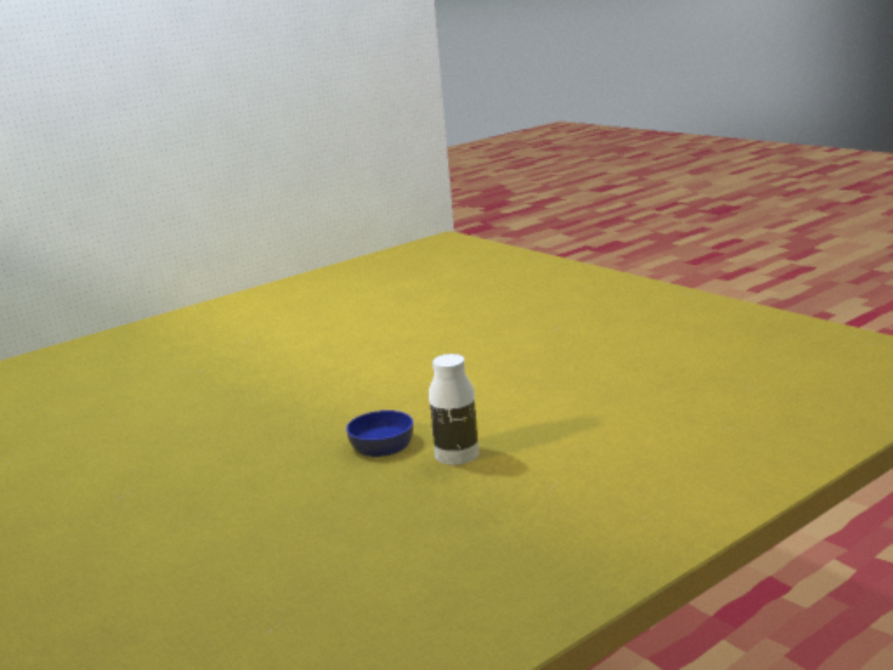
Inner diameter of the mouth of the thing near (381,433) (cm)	6.7
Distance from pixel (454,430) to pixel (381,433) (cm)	11.2
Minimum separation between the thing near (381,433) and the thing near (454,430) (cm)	2.9
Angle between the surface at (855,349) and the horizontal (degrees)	0
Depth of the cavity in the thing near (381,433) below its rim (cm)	1.7
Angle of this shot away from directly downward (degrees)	70
